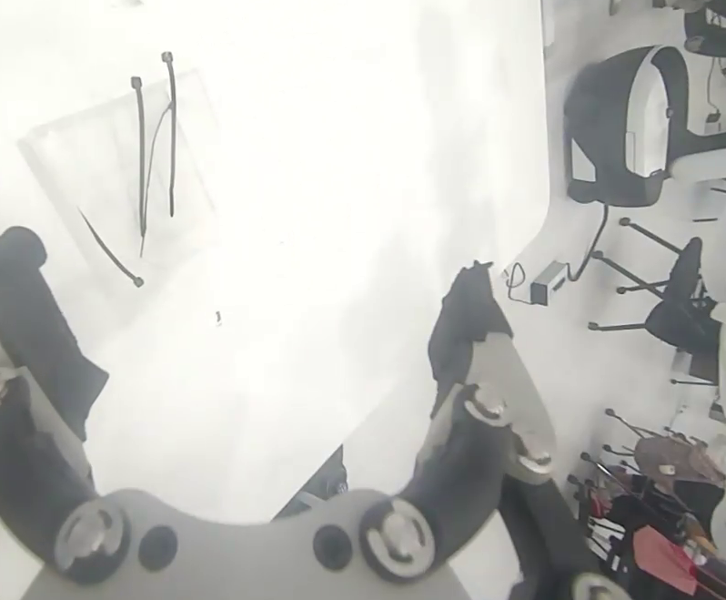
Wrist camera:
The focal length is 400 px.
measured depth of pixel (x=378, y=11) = 33.0cm
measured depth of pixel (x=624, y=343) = 374.1cm
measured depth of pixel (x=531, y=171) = 59.9cm
